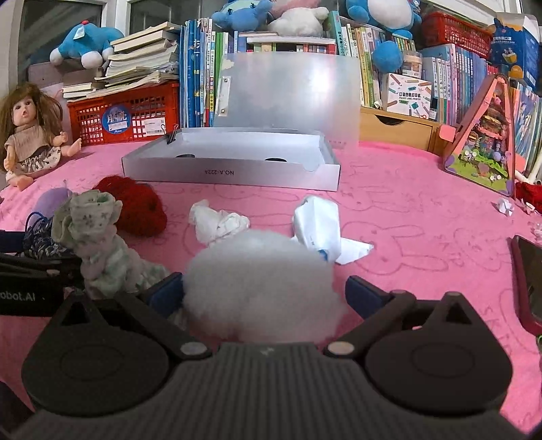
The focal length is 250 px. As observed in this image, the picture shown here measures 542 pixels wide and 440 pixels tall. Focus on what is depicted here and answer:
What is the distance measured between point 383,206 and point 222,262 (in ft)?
0.75

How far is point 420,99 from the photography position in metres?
0.47

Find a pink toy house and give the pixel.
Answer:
(484, 142)

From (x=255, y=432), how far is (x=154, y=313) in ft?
0.17

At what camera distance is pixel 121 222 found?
198mm

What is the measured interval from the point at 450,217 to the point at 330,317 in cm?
26.0

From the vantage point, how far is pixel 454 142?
16.40 inches

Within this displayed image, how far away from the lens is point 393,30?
46.4 cm

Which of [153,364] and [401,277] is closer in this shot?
[153,364]

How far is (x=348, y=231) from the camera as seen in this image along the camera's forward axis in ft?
0.76

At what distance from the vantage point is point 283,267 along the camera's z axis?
11.7 centimetres

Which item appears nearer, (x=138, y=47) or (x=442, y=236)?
(x=442, y=236)

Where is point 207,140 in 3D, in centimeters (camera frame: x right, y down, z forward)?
(-12.3, -15.3, 49.1)

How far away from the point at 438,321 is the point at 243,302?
80 mm

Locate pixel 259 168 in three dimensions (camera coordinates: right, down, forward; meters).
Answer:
(-0.010, -0.056, 0.299)

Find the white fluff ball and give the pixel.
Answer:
(261, 281)

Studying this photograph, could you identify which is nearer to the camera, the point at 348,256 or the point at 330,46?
the point at 348,256

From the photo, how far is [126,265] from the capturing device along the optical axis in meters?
0.10

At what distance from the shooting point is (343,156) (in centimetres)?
45.0
